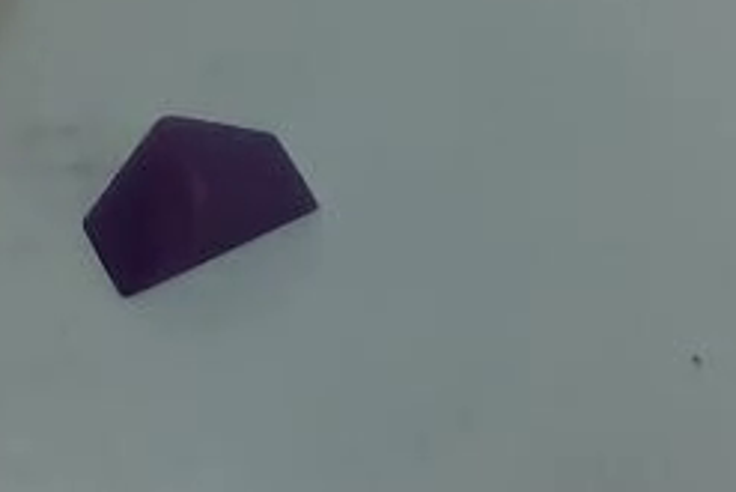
Quick one: is the purple block under 0.02 metres wide? Reply YES or NO.
NO
Determine the length of the purple block. Answer in meters.
Roughly 0.058 metres
